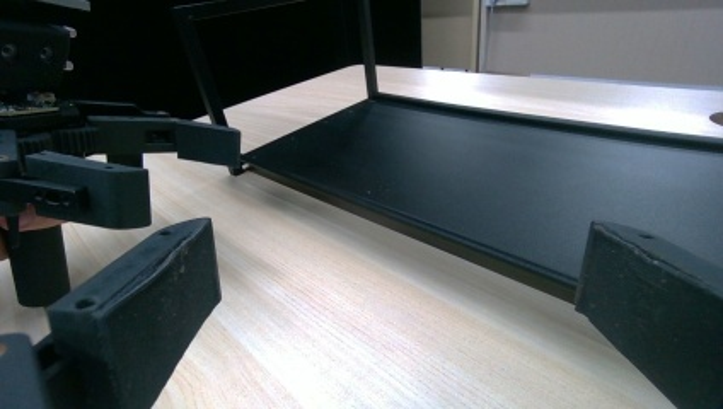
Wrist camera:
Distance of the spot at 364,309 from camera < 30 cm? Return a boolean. True
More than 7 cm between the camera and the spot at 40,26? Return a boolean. True
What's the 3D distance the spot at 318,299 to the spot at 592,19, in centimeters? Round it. Roughly 143 cm.
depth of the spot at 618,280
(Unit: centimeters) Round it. Roughly 8 cm.
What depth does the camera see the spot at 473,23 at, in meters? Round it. Roughly 1.40 m.
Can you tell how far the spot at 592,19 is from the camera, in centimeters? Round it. Roughly 120 cm.
